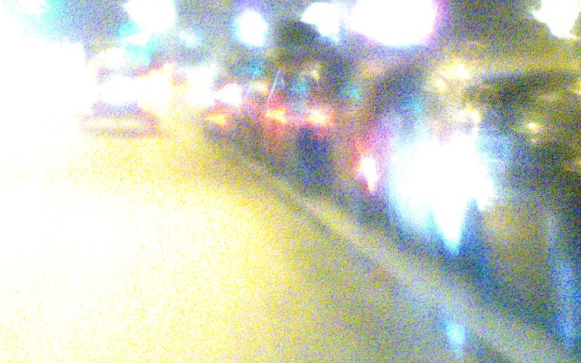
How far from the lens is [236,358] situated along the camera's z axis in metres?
12.7

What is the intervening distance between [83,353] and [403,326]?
2.37 metres

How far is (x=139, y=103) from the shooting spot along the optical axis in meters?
52.8

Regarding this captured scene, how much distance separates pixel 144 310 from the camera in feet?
48.4

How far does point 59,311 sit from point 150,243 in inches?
196

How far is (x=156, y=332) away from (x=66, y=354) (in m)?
1.13

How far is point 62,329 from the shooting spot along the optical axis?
14008mm

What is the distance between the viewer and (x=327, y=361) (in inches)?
489

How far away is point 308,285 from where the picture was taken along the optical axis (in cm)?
1650

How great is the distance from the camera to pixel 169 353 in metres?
12.7

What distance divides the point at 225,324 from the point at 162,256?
193 inches

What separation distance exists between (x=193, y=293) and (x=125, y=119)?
37.2 m

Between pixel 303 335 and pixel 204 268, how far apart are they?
4.13 metres

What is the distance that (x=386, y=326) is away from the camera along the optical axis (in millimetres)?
14079

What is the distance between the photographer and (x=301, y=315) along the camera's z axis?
14.7 m

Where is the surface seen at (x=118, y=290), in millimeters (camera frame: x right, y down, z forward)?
(-1121, 704, 16214)

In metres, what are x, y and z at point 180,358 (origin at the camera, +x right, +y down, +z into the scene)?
(-0.54, 0.87, 12.28)

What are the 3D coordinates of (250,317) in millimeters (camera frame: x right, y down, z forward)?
(-223, 757, 13901)
